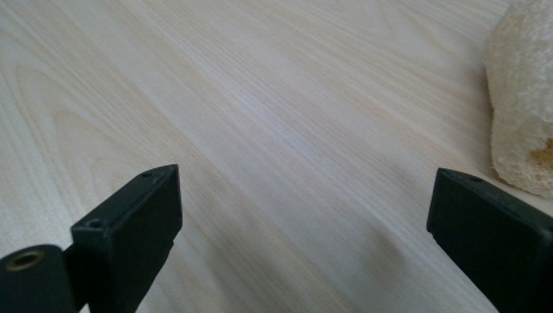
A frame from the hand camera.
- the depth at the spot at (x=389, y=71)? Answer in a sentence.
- In this image, the depth of the spot at (x=389, y=71) is roughly 15.5 cm.
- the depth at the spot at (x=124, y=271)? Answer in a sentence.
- In this image, the depth of the spot at (x=124, y=271) is roughly 6.0 cm.
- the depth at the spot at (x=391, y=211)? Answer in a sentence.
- In this image, the depth of the spot at (x=391, y=211) is roughly 11.9 cm.
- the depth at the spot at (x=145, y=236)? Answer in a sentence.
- In this image, the depth of the spot at (x=145, y=236) is roughly 6.8 cm.
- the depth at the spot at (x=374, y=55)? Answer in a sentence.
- In this image, the depth of the spot at (x=374, y=55) is roughly 15.9 cm.
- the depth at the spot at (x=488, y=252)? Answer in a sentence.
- In this image, the depth of the spot at (x=488, y=252) is roughly 6.8 cm.
